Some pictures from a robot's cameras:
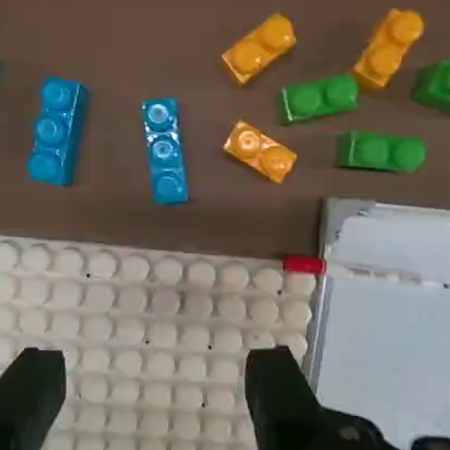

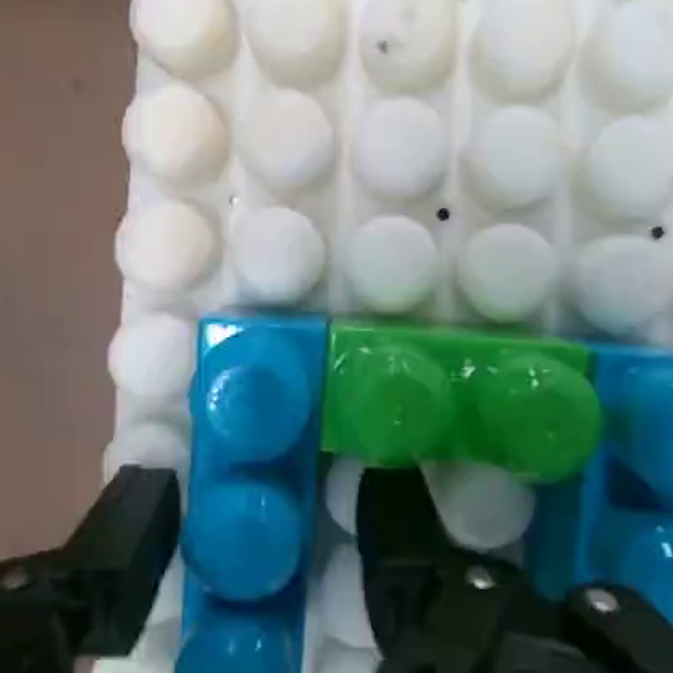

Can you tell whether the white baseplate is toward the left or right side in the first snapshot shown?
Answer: Left.
